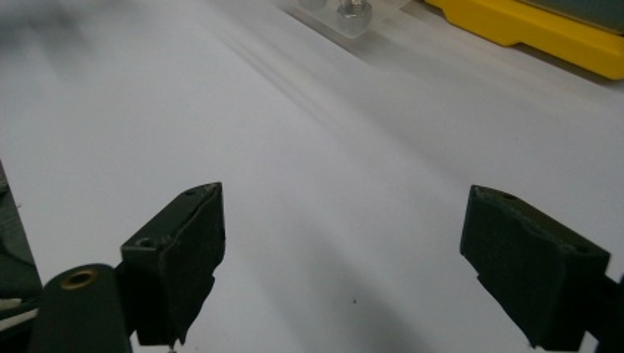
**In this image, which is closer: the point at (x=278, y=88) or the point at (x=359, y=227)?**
The point at (x=359, y=227)

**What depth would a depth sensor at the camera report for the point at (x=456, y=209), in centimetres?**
~16.9 centimeters

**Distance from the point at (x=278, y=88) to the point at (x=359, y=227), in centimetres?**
~12.6 centimeters

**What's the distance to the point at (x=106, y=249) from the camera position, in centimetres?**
~19.4 centimeters

